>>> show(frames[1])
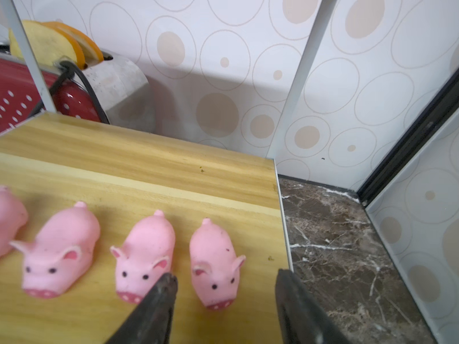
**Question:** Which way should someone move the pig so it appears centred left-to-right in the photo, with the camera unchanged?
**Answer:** right

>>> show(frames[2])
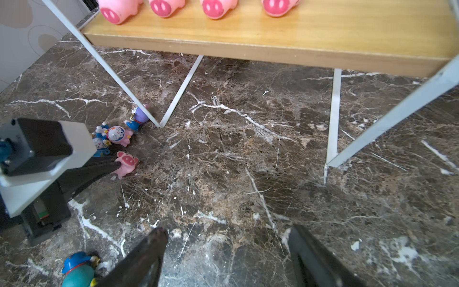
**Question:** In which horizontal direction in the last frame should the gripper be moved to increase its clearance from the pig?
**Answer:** right

